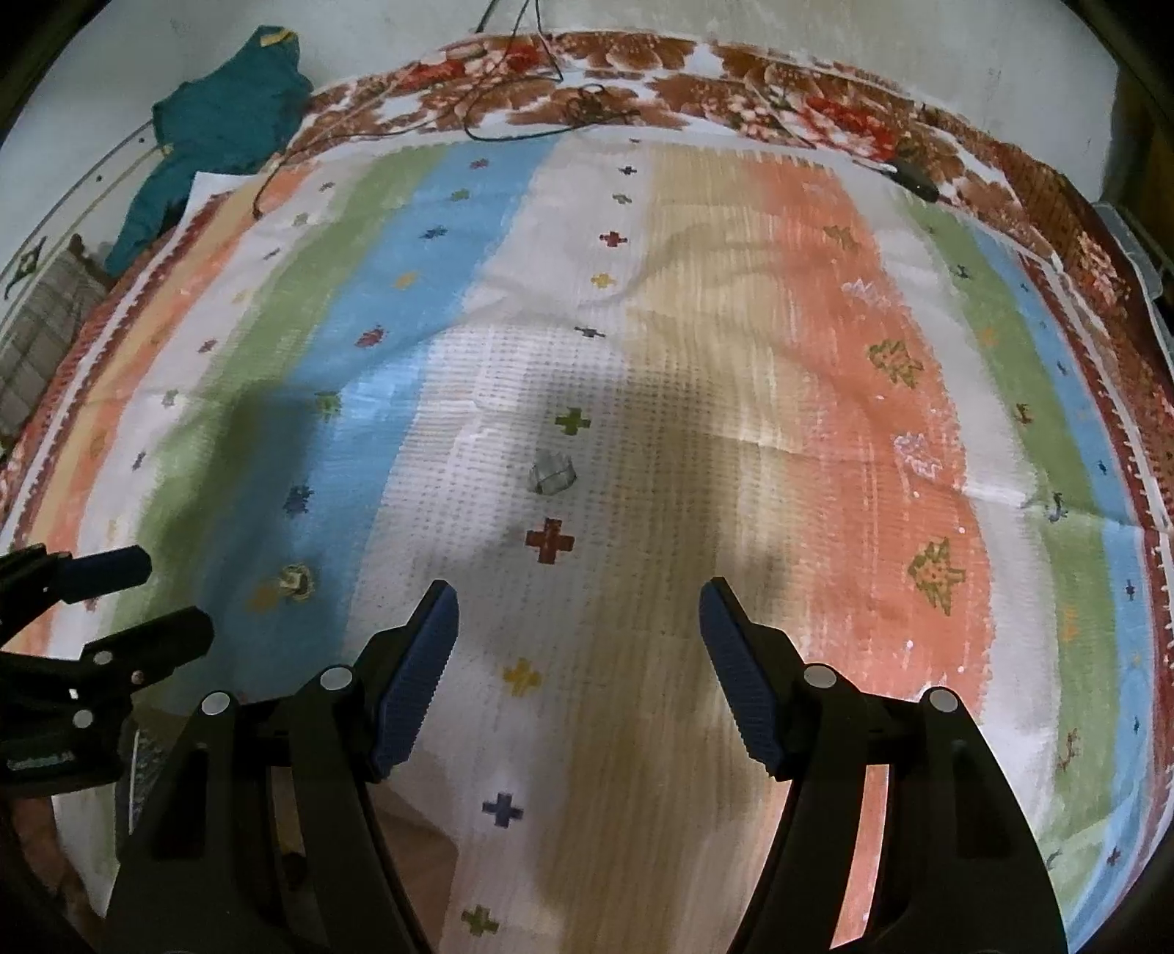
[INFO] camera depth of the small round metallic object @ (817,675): 73mm
